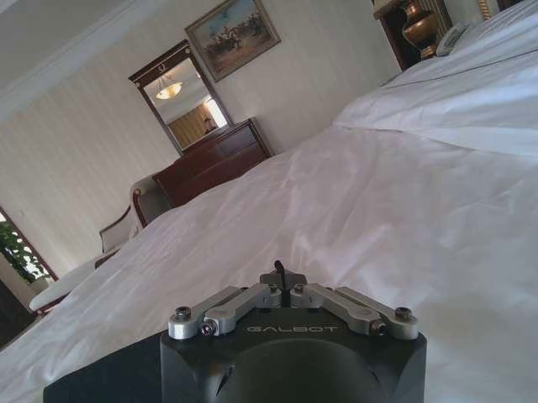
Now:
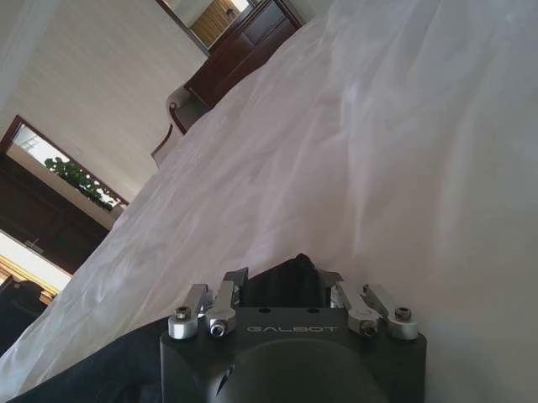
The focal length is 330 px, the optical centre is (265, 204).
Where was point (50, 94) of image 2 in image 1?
[13, 153]
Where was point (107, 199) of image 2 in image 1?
[32, 269]
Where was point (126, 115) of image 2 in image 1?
[85, 189]
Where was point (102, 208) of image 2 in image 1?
[23, 278]
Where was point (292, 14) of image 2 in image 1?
[262, 141]
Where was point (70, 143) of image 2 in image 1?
[14, 202]
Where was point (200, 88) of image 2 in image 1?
[167, 183]
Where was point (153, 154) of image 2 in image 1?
[101, 232]
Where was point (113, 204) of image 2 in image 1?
[38, 275]
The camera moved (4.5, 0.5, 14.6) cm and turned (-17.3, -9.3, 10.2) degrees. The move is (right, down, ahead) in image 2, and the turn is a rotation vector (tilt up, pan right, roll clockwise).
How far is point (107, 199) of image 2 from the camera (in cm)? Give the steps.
Same point in image 1: (32, 269)
Lens distortion: small
With the camera's turn undone = (32, 269) rotated by (17.3, 9.3, -10.2) degrees = (114, 199)
Shift in x = 114 - 107 = 7 px, too small to triangulate
Depth ≈ 504.4 cm
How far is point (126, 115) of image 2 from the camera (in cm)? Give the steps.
Same point in image 1: (85, 189)
Lens distortion: small
With the camera's turn undone = (85, 189) rotated by (17.3, 9.3, -10.2) degrees = (135, 118)
Shift in x = 135 - 126 = 9 px, too small to triangulate
Depth ≈ 390.4 cm
